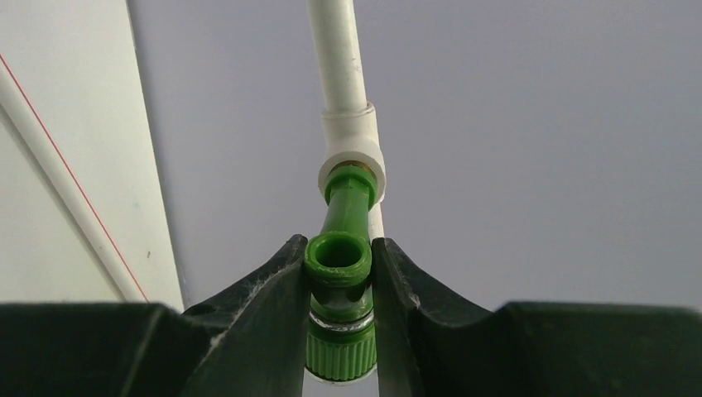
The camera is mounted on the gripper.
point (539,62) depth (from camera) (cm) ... 58.4
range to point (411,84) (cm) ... 61.0
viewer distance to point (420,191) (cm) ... 63.0
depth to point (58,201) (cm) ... 43.0
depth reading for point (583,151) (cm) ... 59.4
